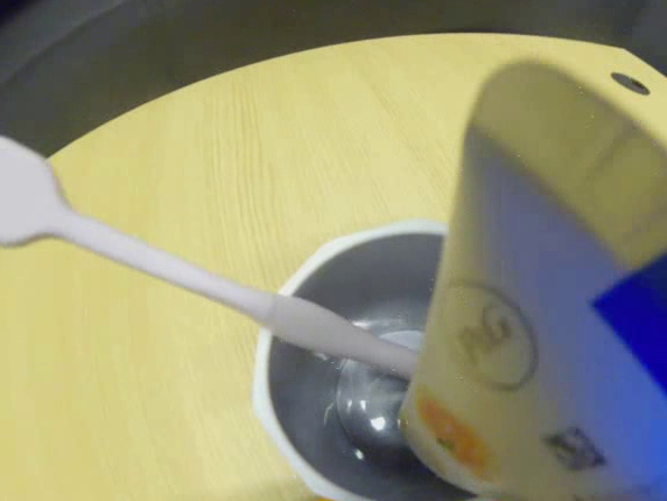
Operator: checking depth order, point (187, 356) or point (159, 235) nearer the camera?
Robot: point (187, 356)
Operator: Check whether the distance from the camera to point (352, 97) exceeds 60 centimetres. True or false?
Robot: false
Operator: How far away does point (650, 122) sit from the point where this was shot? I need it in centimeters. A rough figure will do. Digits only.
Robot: 18
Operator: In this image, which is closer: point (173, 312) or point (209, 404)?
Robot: point (209, 404)
